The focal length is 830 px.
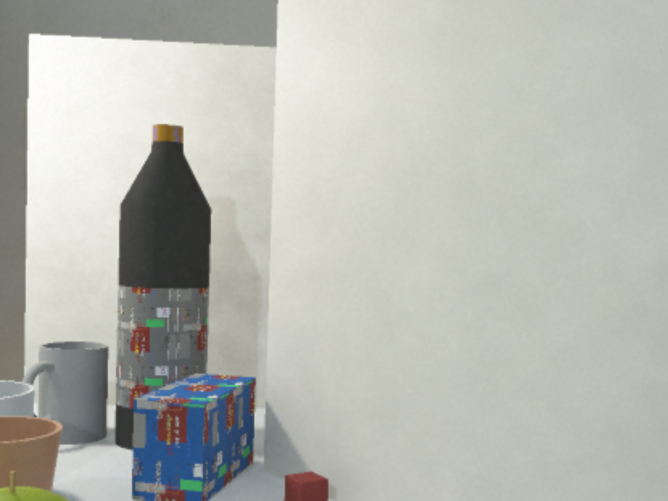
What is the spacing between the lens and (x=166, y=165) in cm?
79.5

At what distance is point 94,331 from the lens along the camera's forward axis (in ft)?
3.226

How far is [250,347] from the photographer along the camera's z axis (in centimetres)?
99.5

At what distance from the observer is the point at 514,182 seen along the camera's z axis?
51.7cm

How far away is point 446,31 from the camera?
0.566 metres

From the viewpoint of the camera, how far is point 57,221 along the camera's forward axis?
979 millimetres

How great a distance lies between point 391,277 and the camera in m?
0.603

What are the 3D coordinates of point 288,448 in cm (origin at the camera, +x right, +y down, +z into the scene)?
(-3.8, 16.8, 69.8)

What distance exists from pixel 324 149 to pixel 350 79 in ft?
0.193

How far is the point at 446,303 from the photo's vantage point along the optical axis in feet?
1.835

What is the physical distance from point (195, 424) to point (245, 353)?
372 millimetres

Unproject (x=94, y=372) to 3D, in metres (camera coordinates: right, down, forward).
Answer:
(-0.234, 0.119, 0.806)
